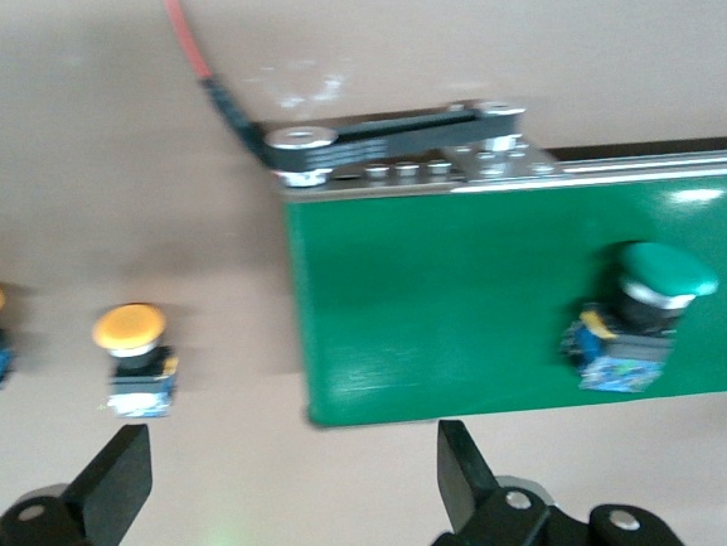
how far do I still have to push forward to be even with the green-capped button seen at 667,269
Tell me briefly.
The green-capped button seen at 667,269: 72 millimeters.
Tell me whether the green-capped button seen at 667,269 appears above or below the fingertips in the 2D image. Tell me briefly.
The green-capped button seen at 667,269 appears above the fingertips in the 2D image.
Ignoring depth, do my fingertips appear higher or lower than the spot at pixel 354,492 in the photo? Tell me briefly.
The fingertips are higher in the photo.
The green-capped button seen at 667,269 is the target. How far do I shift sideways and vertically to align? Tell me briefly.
173 millimeters to the right and 46 millimeters up, roughly.
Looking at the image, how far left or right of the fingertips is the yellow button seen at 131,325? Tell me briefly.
115 millimeters to the left, more or less.
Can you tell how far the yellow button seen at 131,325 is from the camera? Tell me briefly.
Around 309 millimeters.
